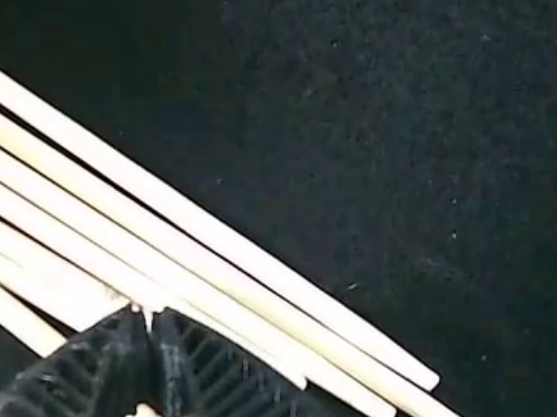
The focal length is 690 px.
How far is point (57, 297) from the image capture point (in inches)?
5.56

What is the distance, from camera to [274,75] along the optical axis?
155 millimetres

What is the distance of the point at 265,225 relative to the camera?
150 mm

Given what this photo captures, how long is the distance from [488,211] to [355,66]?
0.04 meters

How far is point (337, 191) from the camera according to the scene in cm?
15.3

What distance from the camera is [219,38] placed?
0.505 feet

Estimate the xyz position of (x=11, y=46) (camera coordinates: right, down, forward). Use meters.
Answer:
(-0.058, -0.035, 0.147)

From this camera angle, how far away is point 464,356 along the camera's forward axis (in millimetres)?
153

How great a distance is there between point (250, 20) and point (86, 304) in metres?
0.07

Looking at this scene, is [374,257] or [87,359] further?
[374,257]

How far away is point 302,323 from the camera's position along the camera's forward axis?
5.84 inches

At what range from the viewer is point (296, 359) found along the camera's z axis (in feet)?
0.48

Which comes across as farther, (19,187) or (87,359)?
(19,187)

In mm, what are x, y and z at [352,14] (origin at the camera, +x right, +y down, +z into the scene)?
(16, -43, 159)

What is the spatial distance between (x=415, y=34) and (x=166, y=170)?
6.3 cm

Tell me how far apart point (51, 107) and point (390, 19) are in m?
0.08

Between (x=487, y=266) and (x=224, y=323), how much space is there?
5.8 centimetres

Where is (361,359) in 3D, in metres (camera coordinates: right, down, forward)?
(0.018, 0.032, 0.149)

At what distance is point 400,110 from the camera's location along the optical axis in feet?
0.52

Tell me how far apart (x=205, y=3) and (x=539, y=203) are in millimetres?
85
